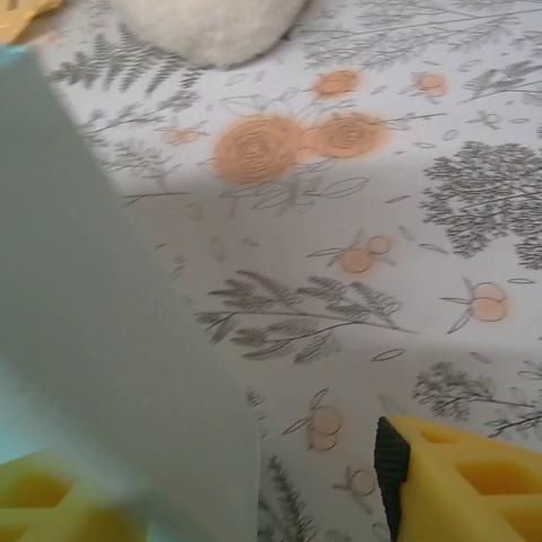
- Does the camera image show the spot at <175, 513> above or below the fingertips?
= below
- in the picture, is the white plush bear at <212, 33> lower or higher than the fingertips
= higher
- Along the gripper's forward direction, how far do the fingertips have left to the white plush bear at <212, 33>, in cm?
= 16.8
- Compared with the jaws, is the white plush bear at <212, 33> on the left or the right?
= left
